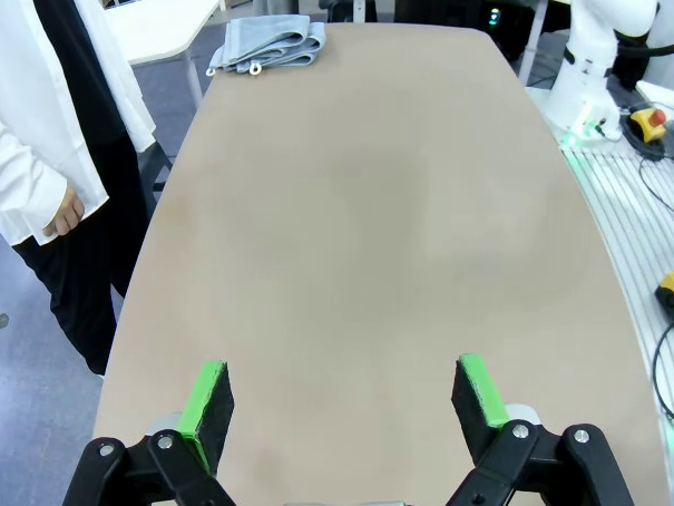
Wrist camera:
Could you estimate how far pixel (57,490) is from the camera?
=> 0.992 m.
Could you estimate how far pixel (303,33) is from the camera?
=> 0.704 m.
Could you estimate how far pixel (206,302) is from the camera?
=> 0.420 m.
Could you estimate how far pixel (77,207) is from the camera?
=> 0.563 m.
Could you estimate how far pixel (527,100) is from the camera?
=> 0.648 m.
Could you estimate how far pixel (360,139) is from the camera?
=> 0.575 m.
